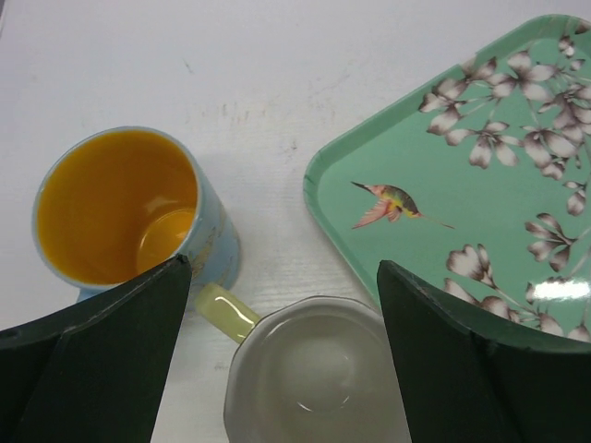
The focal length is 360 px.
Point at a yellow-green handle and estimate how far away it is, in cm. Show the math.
Position in the image: (218, 305)
Edges: (214, 325), (236, 298)
Size in the image = √((236 − 214)² + (325 − 298)²) = 35 px
True size ≈ 1.6 cm
Distance from the camera = focal length × true size ÷ size in the image = 360 × 1.6 ÷ 35 = 16.5 cm
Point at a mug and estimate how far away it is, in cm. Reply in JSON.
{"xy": [126, 202], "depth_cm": 23.5}
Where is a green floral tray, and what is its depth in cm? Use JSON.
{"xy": [460, 182], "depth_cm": 28.9}
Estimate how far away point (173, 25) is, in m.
0.357
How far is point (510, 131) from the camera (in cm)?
30.2
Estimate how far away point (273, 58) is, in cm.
33.9
